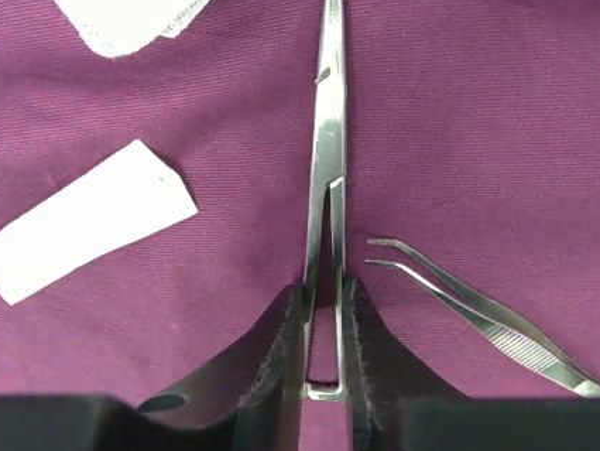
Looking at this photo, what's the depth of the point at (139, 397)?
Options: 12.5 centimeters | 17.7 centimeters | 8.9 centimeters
17.7 centimeters
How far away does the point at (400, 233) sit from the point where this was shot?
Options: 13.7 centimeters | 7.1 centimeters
13.7 centimeters
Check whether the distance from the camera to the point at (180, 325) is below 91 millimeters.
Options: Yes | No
No
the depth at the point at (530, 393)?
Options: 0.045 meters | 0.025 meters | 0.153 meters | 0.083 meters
0.153 meters
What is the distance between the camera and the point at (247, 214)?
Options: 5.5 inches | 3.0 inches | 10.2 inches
5.5 inches
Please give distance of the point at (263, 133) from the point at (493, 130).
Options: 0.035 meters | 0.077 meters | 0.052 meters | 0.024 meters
0.052 meters
